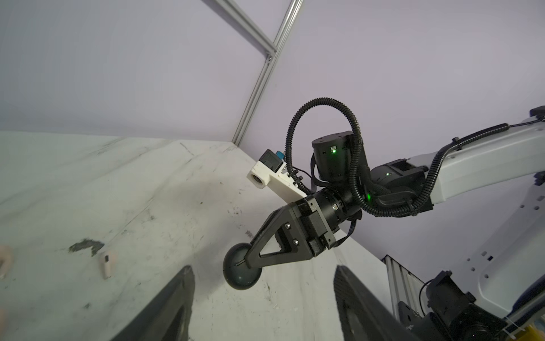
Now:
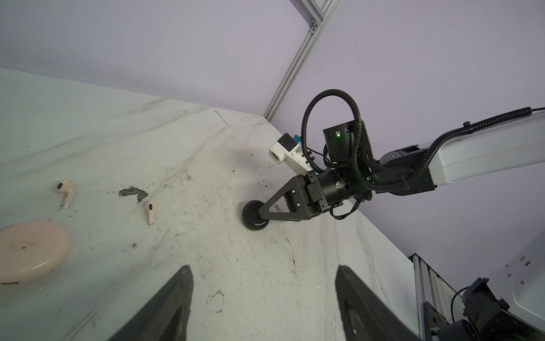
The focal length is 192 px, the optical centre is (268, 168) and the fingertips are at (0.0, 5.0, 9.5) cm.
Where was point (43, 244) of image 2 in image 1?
out of view
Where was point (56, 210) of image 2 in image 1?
out of view
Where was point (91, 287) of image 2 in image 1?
out of view
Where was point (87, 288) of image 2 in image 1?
out of view
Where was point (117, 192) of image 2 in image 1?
[67, 249]
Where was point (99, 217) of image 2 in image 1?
[44, 281]
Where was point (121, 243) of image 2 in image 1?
[71, 307]
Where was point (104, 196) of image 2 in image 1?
[50, 256]
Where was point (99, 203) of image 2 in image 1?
[44, 265]
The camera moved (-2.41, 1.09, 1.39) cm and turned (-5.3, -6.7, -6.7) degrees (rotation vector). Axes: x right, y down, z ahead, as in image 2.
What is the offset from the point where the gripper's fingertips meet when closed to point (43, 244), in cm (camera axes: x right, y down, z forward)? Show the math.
In image 1: out of view, so can't triangulate
Depth ≈ 17.3 cm
Right of the camera ≈ -20.4 cm
Down from the camera ≈ 6.5 cm
Offset = (right, down, depth) - fingertips = (-20.4, 6.5, 17.3) - (0.0, 5.0, 9.5) = (-20.4, 1.5, 7.8) cm
Between the fingers? no
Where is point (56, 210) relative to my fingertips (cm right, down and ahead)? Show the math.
In image 1: out of view, so can't triangulate
Depth ≈ 19.9 cm
Right of the camera ≈ -22.1 cm
Down from the camera ≈ 4.1 cm
Offset = (right, down, depth) - fingertips = (-22.1, 4.1, 19.9) - (0.0, 5.0, 9.5) = (-22.1, -0.9, 10.4) cm
Between the fingers? no
